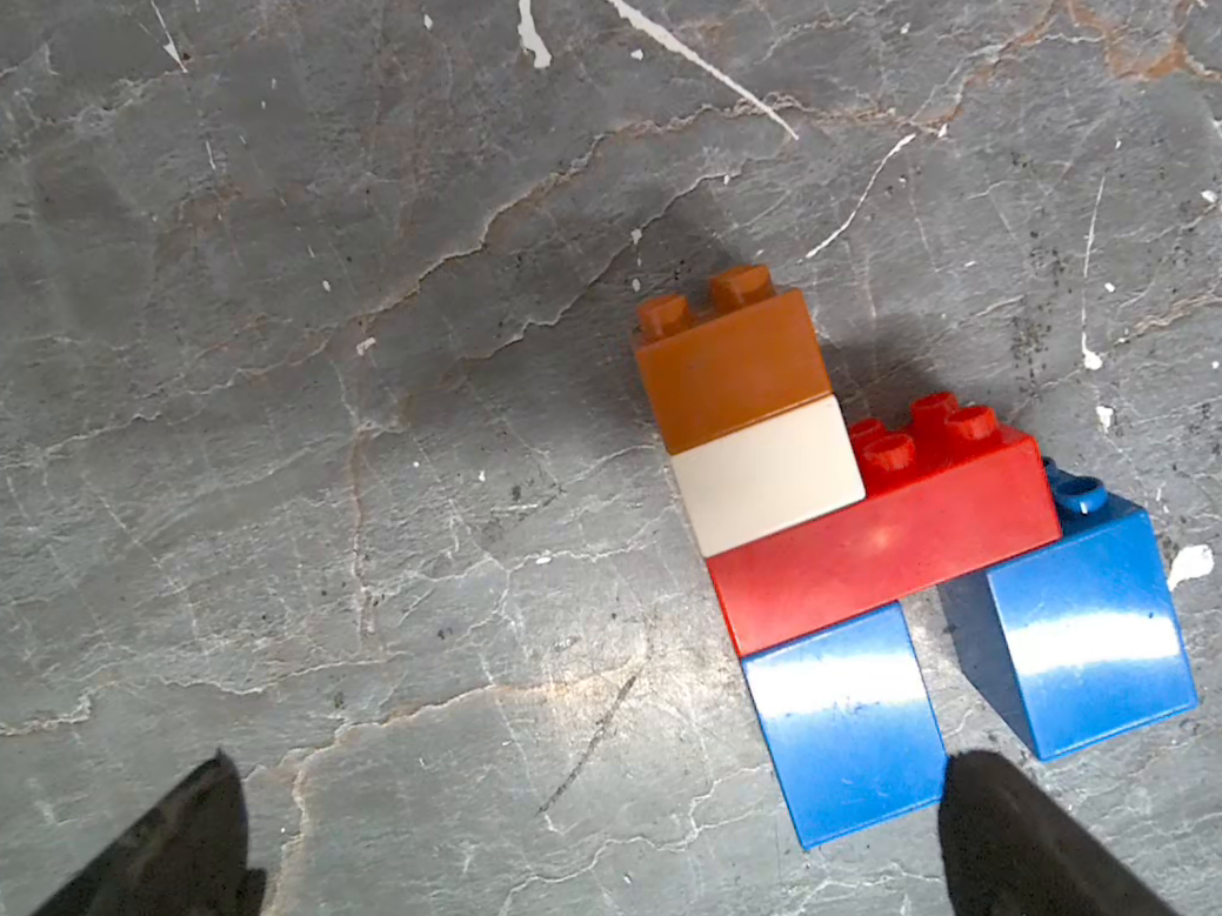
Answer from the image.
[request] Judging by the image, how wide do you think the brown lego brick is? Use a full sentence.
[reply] The span of the brown lego brick from edge to edge is 0.021 metres.
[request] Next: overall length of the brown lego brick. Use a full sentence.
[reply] Along its longest axis, the brown lego brick measures 0.031 metres.
